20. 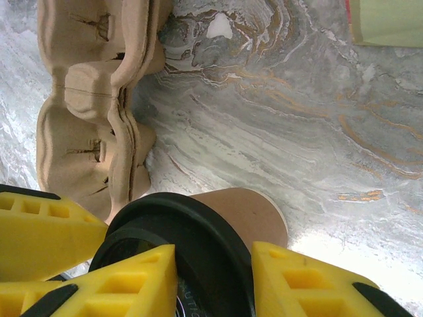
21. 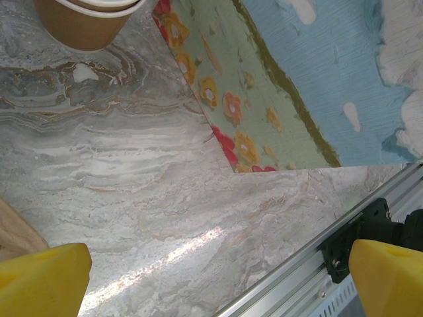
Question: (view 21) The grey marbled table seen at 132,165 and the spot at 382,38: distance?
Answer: Close to 22.7 cm.

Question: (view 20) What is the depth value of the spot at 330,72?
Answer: Estimated at 15.5 cm.

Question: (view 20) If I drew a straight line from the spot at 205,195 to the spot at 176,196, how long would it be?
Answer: It comes to 3.6 cm.

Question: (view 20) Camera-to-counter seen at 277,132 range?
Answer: 17.5 cm or so.

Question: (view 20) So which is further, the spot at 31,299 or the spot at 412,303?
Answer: That's the spot at 412,303.

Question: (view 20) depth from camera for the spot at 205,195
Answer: It's roughly 14.6 cm from the lens.

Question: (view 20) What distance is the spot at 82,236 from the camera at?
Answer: Approximately 13.5 cm.

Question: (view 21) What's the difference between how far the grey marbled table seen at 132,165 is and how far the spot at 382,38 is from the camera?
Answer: About 12.1 cm further away.

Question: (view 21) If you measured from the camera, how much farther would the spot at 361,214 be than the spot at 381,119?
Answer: Around 29.2 cm deeper.

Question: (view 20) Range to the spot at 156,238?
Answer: Around 9.7 cm.

